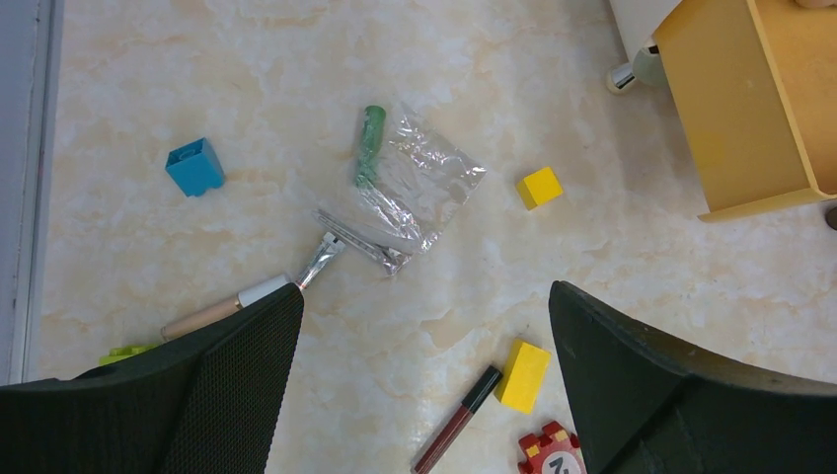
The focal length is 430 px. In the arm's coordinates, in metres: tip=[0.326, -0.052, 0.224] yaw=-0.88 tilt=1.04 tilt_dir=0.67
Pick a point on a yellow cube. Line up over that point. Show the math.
Yellow cube: pixel (539, 188)
Going straight down, the gripper lands at: (414, 303)
Gap right in the image ≈ 0.100 m
Gap up in the image ≈ 0.093 m
Image right, in the arm's axes = (cos(yaw), sin(yaw)) = (cos(-0.88), sin(-0.88)) = (0.637, -0.771)
Image up, in the arm's axes = (-sin(yaw), cos(yaw)) = (0.771, 0.637)
Move = gap right · image right + gap up · image up = 0.100 · (0.637, -0.771) + 0.093 · (0.771, 0.637) = (0.135, -0.018) m
Target = tip + move = (0.326, -0.052) + (0.135, -0.018) = (0.461, -0.070) m
Distance to move = √(0.135² + (-0.018)²) = 0.136 m
Lined up already (within 0.02 m)? 0.136 ≥ 0.02, so no
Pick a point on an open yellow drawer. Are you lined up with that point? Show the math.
Open yellow drawer: pixel (740, 118)
Going straight down, the gripper lands at: (414, 303)
Gap right in the image ≈ 0.173 m
Gap up in the image ≈ 0.097 m
Image right, in the arm's axes = (cos(yaw), sin(yaw)) = (cos(-0.88), sin(-0.88)) = (0.637, -0.771)
Image up, in the arm's axes = (-sin(yaw), cos(yaw)) = (0.771, 0.637)
Move = gap right · image right + gap up · image up = 0.173 · (0.637, -0.771) + 0.097 · (0.771, 0.637) = (0.185, -0.072) m
Target = tip + move = (0.326, -0.052) + (0.185, -0.072) = (0.511, -0.124) m
Distance to move = √(0.185² + (-0.072)²) = 0.199 m
Lined up (within 0.02 m)? 0.199 ≥ 0.02, so no
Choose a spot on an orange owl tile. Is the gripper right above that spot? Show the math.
Orange owl tile: pixel (549, 454)
Going straight down, the gripper lands at: (414, 303)
Gap right in the image ≈ 0.105 m
Gap up in the image ≈ -0.114 m
Image right, in the arm's axes = (cos(yaw), sin(yaw)) = (cos(-0.88), sin(-0.88)) = (0.637, -0.771)
Image up, in the arm's axes = (-sin(yaw), cos(yaw)) = (0.771, 0.637)
Move = gap right · image right + gap up · image up = 0.105 · (0.637, -0.771) + (-0.114) · (0.771, 0.637) = (-0.021, -0.154) m
Target = tip + move = (0.326, -0.052) + (-0.021, -0.154) = (0.305, -0.206) m
Distance to move = √((-0.021)² + (-0.154)²) = 0.155 m
Lined up (within 0.02 m)? 0.155 ≥ 0.02, so no
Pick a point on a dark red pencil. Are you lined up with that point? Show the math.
Dark red pencil: pixel (457, 420)
Going straight down, the gripper lands at: (414, 303)
Gap right in the image ≈ 0.035 m
Gap up in the image ≈ -0.090 m
Image right, in the arm's axes = (cos(yaw), sin(yaw)) = (cos(-0.88), sin(-0.88)) = (0.637, -0.771)
Image up, in the arm's axes = (-sin(yaw), cos(yaw)) = (0.771, 0.637)
Move = gap right · image right + gap up · image up = 0.035 · (0.637, -0.771) + (-0.090) · (0.771, 0.637) = (-0.047, -0.084) m
Target = tip + move = (0.326, -0.052) + (-0.047, -0.084) = (0.279, -0.136) m
Distance to move = √((-0.047)² + (-0.084)²) = 0.096 m
Lined up (within 0.02 m)? 0.096 ≥ 0.02, so no
